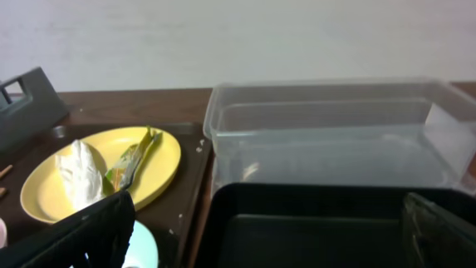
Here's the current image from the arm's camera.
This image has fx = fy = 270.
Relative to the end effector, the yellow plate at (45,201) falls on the left.
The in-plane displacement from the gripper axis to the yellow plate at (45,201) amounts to 10.3 inches to the left and 6.0 inches down.
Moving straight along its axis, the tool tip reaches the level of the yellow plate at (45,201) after 6.8 inches.
